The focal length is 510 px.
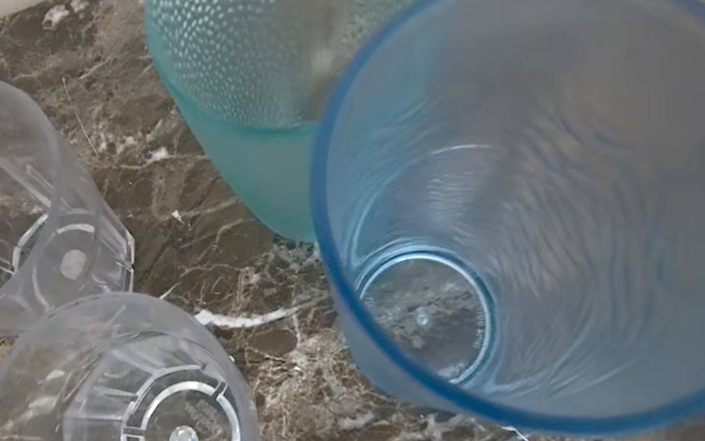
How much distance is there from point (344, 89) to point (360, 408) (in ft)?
0.496

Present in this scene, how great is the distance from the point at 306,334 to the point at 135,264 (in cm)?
9.0

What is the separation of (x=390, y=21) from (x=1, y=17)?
11.81 inches

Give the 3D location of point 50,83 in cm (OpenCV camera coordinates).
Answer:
(-16.8, -7.2, 26.6)

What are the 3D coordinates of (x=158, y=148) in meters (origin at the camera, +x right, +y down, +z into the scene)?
(-0.101, -0.035, 0.255)

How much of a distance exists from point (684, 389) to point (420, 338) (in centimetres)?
13.8

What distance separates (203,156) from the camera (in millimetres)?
254

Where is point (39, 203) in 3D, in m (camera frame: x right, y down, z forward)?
(-0.156, -0.009, 0.233)

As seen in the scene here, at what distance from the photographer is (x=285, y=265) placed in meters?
0.236

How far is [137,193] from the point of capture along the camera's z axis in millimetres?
247

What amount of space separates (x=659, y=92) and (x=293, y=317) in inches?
6.11

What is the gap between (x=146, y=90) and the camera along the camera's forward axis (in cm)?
26.6

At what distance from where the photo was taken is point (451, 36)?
0.117 metres

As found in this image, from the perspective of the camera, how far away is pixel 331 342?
8.87 inches

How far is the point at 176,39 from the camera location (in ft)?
0.483

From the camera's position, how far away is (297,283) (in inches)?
9.19

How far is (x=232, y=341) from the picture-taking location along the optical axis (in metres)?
0.224
